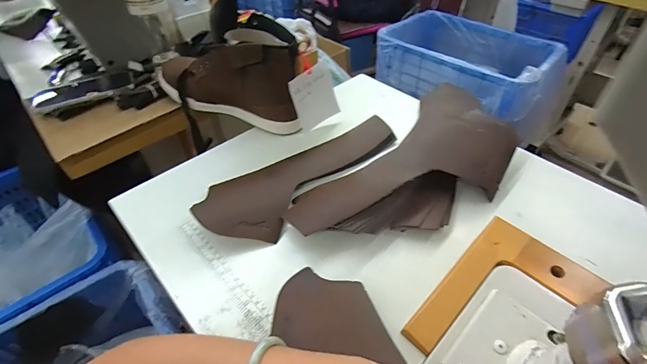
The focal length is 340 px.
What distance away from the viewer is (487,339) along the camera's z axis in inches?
12.96

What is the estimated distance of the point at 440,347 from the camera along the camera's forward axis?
1.109 ft

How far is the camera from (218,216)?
0.436 metres

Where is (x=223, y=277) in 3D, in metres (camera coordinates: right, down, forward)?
(-0.116, 0.111, 0.405)

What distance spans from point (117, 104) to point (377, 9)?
1199 millimetres

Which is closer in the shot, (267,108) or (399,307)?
(399,307)

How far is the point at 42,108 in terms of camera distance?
1.929 feet

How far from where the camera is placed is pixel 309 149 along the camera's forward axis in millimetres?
538

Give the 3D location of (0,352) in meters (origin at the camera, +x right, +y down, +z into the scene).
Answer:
(-0.497, 0.262, 0.553)

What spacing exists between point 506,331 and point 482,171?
220 mm

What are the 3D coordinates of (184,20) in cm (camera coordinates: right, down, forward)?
(-31.7, -37.0, 78.0)

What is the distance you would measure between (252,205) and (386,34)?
106.5 centimetres

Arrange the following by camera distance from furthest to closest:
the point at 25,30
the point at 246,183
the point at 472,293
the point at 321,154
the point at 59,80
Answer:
the point at 25,30, the point at 59,80, the point at 321,154, the point at 246,183, the point at 472,293

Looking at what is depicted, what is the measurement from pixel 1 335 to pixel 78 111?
0.367 meters

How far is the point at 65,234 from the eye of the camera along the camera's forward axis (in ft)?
2.311

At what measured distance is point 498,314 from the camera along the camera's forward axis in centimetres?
34.4

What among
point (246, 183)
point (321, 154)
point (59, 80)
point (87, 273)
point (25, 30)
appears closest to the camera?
point (246, 183)

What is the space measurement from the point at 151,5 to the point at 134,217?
1.219ft

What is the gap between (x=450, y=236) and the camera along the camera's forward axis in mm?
434

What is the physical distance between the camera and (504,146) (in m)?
0.488

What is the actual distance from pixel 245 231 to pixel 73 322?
16.01 inches

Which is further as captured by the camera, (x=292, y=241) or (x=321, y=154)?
(x=321, y=154)
